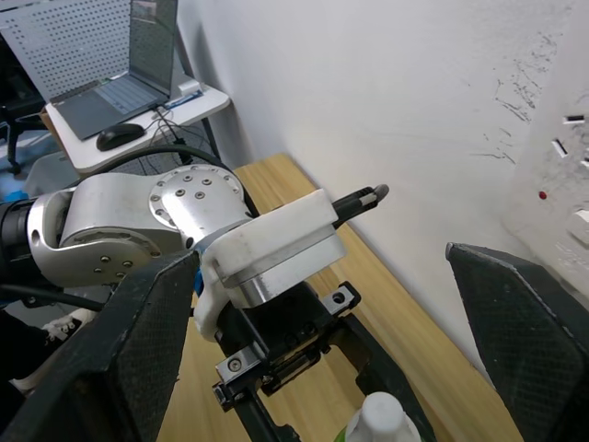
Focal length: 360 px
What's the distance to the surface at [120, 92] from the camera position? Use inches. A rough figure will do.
About 37 in
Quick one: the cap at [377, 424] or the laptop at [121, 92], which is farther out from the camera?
The laptop
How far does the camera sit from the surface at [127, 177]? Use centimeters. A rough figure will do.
About 22 cm
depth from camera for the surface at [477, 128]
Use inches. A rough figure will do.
About 9 in
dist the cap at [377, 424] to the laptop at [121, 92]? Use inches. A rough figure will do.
About 41 in
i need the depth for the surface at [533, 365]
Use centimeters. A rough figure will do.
About 7 cm
